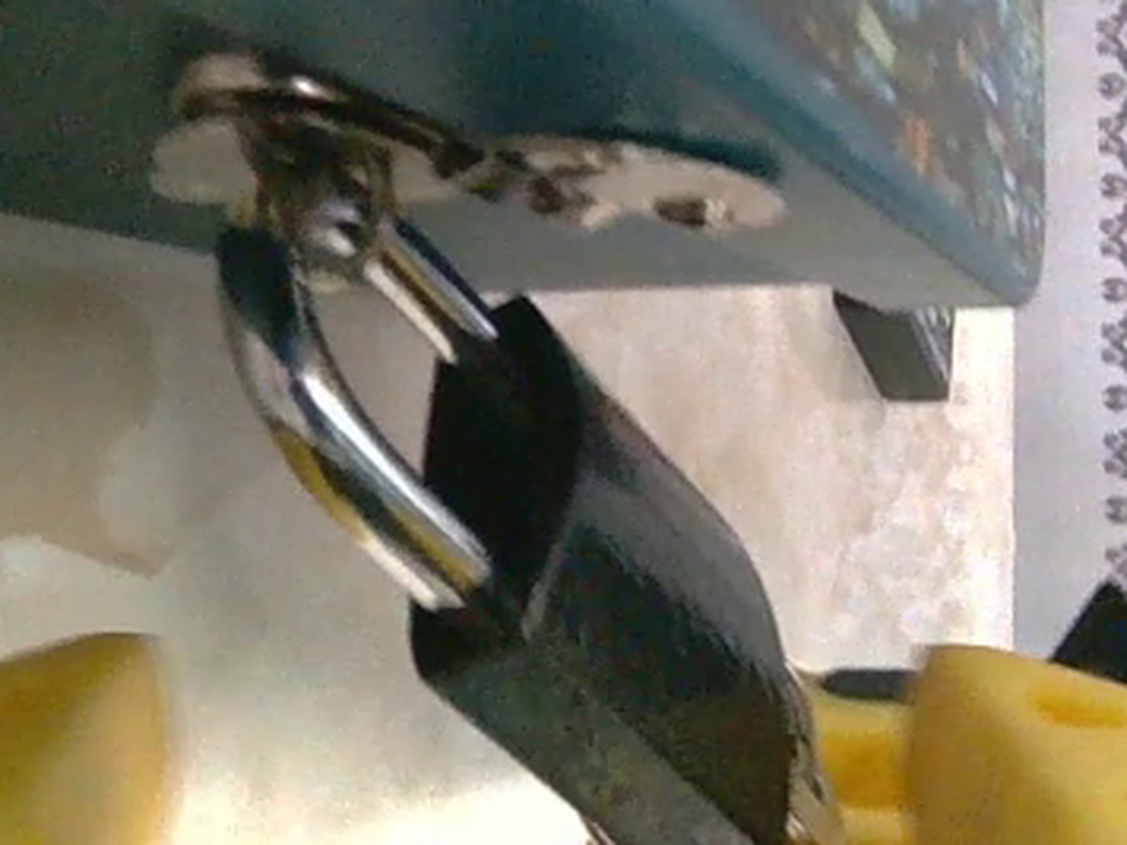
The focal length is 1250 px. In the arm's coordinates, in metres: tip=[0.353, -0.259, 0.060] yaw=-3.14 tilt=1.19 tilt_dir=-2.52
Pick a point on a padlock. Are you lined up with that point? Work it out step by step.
Padlock: at (593, 612)
Going straight down, the gripper lands at: (537, 705)
Error right in the image: about -0.011 m (as if seen from straight overhead; perspective puts the point's pixel right of the landing spot)
Error up in the image: about 0.009 m
Image right, in the arm's axes = (cos(yaw), sin(yaw)) = (cos(-3.14), sin(-3.14)) = (-1.000, -0.002)
Image up, in the arm's axes = (-sin(yaw), cos(yaw)) = (0.002, -1.000)
Move = error right * image right + error up * image up = -0.011 * (-1.000, -0.002) + 0.009 * (0.002, -1.000) = (0.011, -0.009) m
New position = tip + move = (0.353, -0.259) + (0.011, -0.009) = (0.364, -0.268) m
Length of the move = sqrt(0.011^2 + (-0.009)^2) = 0.014 m
Lined up (within 0.02 m)? 0.014 < 0.02, so yes
